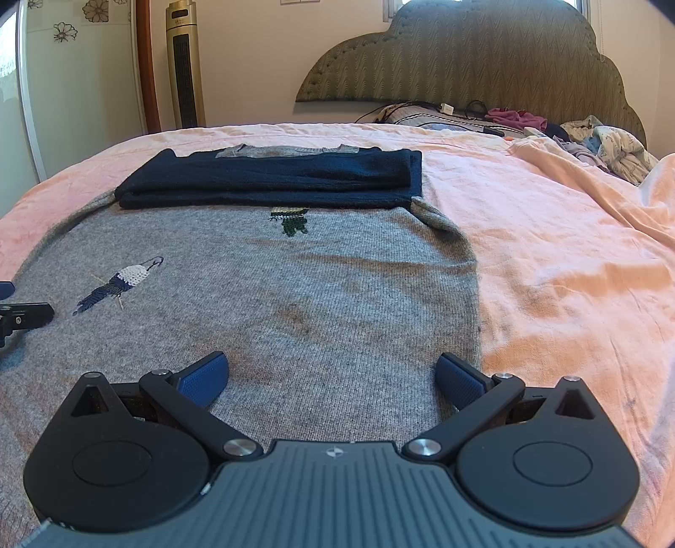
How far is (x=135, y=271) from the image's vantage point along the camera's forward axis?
19.6 centimetres

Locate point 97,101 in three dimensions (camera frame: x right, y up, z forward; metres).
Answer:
(-0.952, 0.729, 0.835)

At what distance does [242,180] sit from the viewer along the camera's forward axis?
299 mm

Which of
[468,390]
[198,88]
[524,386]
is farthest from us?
[198,88]

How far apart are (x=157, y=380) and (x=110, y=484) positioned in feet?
0.15

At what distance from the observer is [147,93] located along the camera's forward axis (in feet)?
3.65

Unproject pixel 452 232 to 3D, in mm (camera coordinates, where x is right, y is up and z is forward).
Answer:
(87, 36, 215)

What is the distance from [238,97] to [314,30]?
44.7cm

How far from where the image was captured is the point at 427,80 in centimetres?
108.4

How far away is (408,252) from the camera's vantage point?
0.680 feet

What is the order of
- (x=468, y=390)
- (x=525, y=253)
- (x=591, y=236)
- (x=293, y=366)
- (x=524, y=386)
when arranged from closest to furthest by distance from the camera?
(x=524, y=386) → (x=468, y=390) → (x=293, y=366) → (x=525, y=253) → (x=591, y=236)

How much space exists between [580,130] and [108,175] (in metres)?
1.72

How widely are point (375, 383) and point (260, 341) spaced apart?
0.06m

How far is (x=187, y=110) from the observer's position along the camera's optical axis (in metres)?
1.02

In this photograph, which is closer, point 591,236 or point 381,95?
point 591,236

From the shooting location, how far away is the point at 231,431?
2.46 inches

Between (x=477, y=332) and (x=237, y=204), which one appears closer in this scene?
(x=477, y=332)

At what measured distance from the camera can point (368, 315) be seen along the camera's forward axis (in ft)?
0.54

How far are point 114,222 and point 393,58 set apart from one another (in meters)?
1.25

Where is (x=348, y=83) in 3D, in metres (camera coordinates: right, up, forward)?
(0.062, 0.828, 1.122)

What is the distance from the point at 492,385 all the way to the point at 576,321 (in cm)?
11.3

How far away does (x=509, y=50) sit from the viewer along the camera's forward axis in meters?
0.93

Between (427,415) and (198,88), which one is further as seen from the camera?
(198,88)
